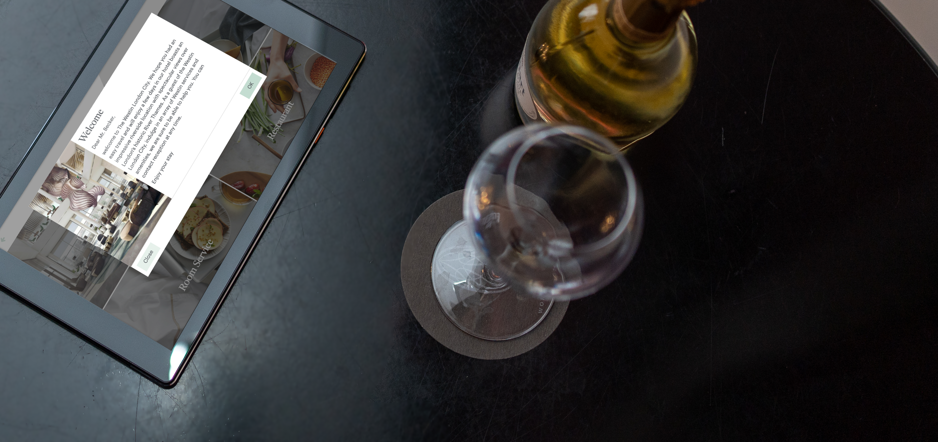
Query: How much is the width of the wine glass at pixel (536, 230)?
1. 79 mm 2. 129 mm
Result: 1
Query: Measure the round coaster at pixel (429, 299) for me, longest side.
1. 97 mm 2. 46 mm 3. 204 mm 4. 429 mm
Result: 1
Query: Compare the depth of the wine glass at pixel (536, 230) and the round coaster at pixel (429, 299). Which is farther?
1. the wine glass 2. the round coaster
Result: 2
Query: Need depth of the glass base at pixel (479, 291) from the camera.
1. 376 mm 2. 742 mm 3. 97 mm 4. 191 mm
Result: 1
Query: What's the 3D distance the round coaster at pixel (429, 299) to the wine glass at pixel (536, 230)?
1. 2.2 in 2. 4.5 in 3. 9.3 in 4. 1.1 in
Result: 2
